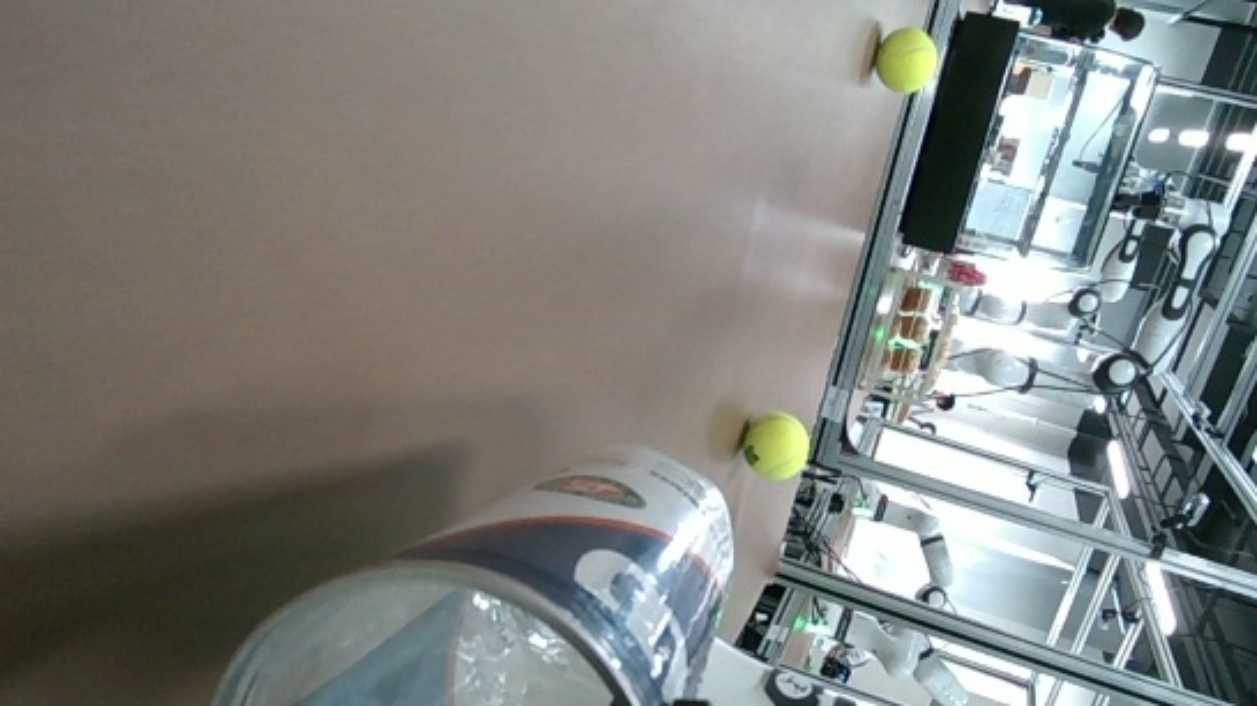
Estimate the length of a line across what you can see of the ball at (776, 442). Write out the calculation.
Physical size ≈ 6.5 cm
Opposite edges: (776, 414), (776, 478)
Size in the image = 478 - 414 = 64 px
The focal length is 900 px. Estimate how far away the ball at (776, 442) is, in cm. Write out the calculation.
Distance = focal length · physical size / size in the image = 900 · 6.5 / 64 = 91.4 cm
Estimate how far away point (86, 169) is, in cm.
15.8
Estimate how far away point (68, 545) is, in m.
0.178
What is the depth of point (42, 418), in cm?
16.4
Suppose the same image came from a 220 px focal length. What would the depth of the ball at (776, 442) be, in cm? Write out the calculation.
Distance = focal length · physical size / size in the image = 220 · 6.5 / 64 = 22.3 cm
